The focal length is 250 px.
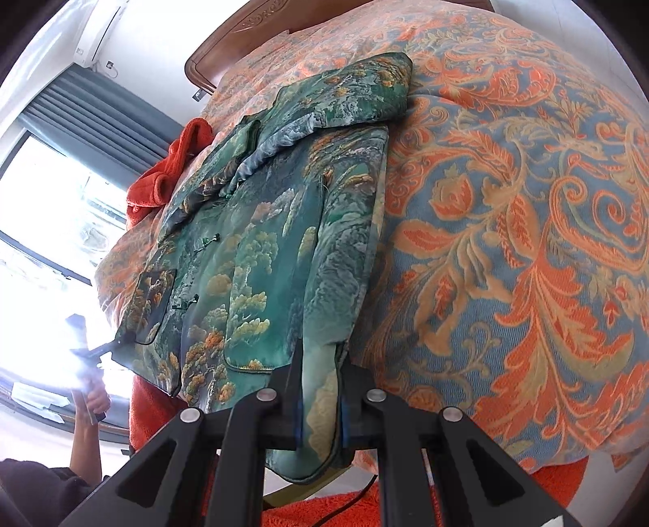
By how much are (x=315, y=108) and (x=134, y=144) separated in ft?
7.979

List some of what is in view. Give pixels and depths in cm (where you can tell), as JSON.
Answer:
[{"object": "jacket", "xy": [264, 243], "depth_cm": 19.8}, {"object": "window", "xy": [49, 227]}, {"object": "wooden headboard", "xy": [227, 45]}, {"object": "crumpled orange cloth", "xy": [170, 166], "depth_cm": 77.6}]

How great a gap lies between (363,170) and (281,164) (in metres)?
0.149

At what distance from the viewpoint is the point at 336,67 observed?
1.296 ft

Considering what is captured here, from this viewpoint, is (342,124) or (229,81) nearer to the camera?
(342,124)

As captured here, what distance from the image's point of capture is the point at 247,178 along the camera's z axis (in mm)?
309

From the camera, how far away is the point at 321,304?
10.8 cm

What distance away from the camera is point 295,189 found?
0.205 m

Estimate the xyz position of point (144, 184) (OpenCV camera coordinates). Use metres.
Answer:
(-0.715, -0.391, 0.765)

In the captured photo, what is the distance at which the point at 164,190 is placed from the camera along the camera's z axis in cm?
77.1

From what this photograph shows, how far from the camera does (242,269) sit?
0.205m

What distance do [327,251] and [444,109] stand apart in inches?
8.21

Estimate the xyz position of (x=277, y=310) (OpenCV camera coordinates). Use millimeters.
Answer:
(-27, 18, 152)

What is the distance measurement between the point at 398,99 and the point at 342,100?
0.059m

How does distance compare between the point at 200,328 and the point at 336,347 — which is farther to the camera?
the point at 200,328

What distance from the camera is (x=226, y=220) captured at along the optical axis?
0.957 ft

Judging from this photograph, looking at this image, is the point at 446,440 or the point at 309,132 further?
the point at 309,132

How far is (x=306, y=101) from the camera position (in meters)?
0.273
